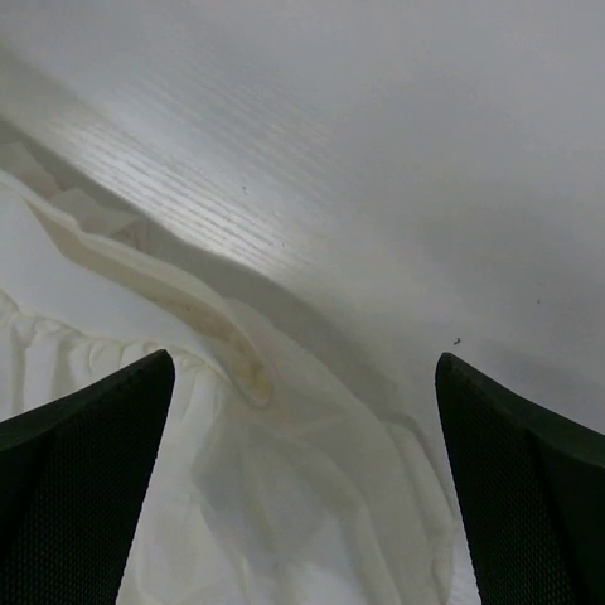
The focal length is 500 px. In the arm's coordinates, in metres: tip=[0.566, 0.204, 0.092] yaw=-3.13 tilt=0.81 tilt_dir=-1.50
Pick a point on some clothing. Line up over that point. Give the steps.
Clothing: pixel (23, 342)
Where the gripper would land: (319, 332)
Offset right in the image ~ -0.109 m
Offset up in the image ~ 0.000 m
Image right, in the arm's axes = (cos(yaw), sin(yaw)) = (cos(-3.13), sin(-3.13)) = (-1.000, -0.012)
Image up, in the arm's axes = (-sin(yaw), cos(yaw)) = (0.012, -1.000)
Move = offset right * image right + offset up * image up = -0.109 * (-1.000, -0.012) + 0.000 * (0.012, -1.000) = (0.109, 0.001) m
Target = tip + move = (0.566, 0.204) + (0.109, 0.001) = (0.675, 0.205) m
Length of the move = sqrt(0.109**2 + 0.001**2) = 0.109 m
Lined up to begin with (within 0.02 m)? 0.109 >= 0.02, so no
